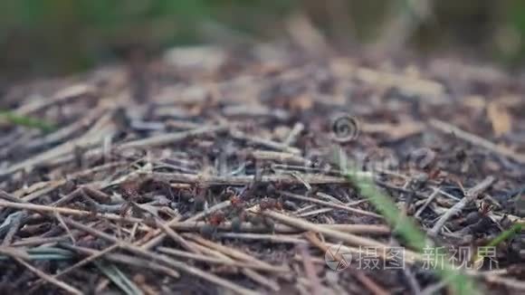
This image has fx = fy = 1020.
1. The small stick at x=284, y=228 is how far from the camera, in m? Answer in JSON.
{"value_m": 0.261}
2. What's the depth to pixel x=199, y=179, in m? Answer in JSON.
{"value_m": 0.278}
3. depth of the dry leaf at x=499, y=118
Give it in m. Answer in JSON.
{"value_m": 0.352}
